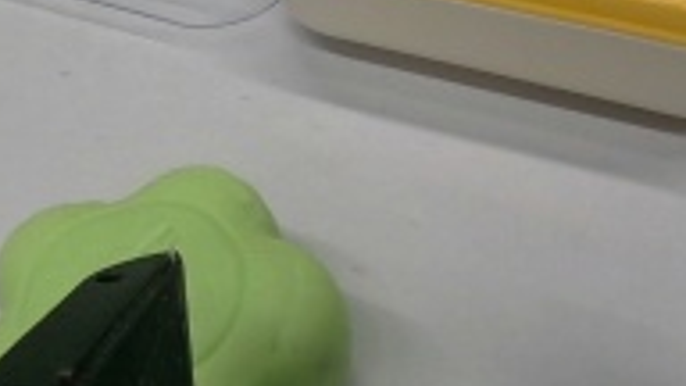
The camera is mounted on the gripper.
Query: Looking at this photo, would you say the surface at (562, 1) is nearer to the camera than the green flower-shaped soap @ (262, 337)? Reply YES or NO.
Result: NO
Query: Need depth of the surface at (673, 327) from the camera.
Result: approx. 5.9 inches
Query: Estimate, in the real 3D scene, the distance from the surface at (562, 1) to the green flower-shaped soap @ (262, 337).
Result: approx. 3.8 inches
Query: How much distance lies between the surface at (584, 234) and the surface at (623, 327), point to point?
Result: approx. 0.9 inches
